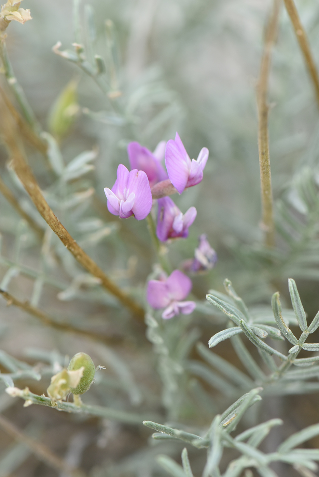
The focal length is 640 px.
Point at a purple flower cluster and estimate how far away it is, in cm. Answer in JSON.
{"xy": [167, 215], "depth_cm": 12.3}
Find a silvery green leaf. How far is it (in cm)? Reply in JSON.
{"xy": [177, 433], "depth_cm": 10.8}
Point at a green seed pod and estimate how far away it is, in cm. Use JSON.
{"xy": [86, 372], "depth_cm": 11.1}
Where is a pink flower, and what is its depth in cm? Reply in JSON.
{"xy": [183, 164], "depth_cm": 11.8}
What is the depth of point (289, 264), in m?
0.16
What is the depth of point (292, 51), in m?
0.18
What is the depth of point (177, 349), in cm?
15.5
